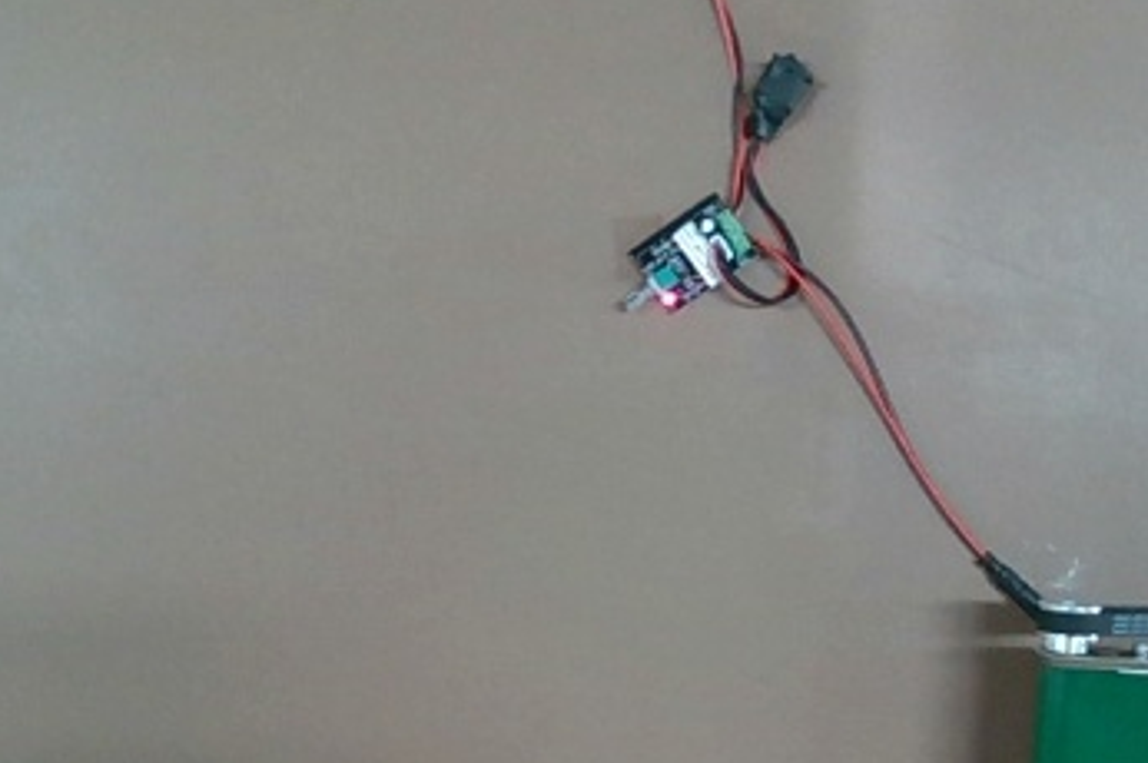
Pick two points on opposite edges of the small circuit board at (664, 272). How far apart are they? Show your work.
Actual size ~ 6.6 cm
Opposite edges: (622, 301), (741, 222)
Size in pixels = sqrt((741 - 622)**2 + (301 - 222)**2) = 143 px
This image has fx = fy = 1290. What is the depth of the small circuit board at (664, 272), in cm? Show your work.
Depth = focal length * actual size / size in pixels = 1290 * 6.6 / 143 = 59.5 cm
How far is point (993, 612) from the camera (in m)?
0.625
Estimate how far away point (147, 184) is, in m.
0.596
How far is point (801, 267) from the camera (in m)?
0.608
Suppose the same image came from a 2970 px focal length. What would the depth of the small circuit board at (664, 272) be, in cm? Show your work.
Depth = focal length * actual size / size in pixels = 2970 * 6.6 / 143 = 137.1 cm
